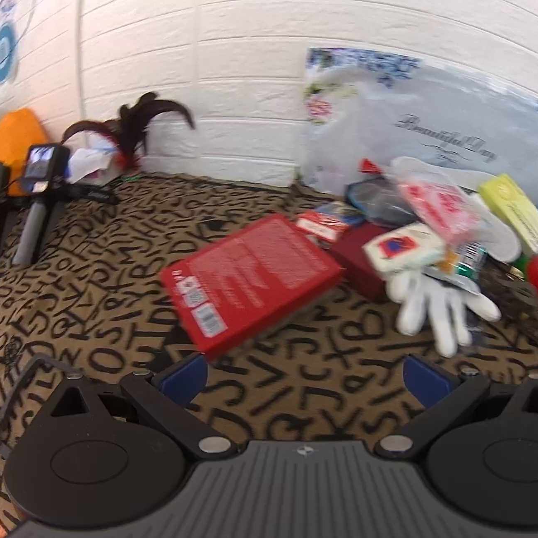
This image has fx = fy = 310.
**Question:** To keep a napkin apart from the white glove, which side of the photo, left or right, should it be placed on?
**Answer:** left

**Question:** If the photo were rotated 90 degrees clockwise, which would be further right: the pink packet at pixel (437, 206) or the white glove?
**Answer:** the pink packet

**Question:** If the white glove were pushed directly toward the centre of the photo, which way would it move in the image, left or right?
**Answer:** left

